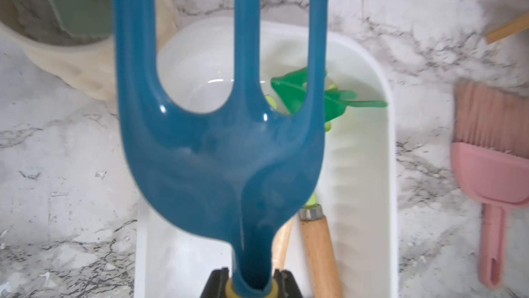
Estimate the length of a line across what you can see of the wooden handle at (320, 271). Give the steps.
Real size ~ 2.2 cm
Endpoints: (310, 274), (337, 268)
Size in pixels = sqrt((337 - 310)**2 + (274 - 268)**2) = 28 px
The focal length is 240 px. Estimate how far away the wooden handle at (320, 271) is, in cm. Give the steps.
Depth = focal length * real size / size in pixels = 240 * 2.2 / 28 = 18.9 cm
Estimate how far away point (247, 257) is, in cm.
7.8
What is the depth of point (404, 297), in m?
0.234
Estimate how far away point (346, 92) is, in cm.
18.2
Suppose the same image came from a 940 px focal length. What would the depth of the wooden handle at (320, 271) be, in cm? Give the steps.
Depth = focal length * real size / size in pixels = 940 * 2.2 / 28 = 73.9 cm
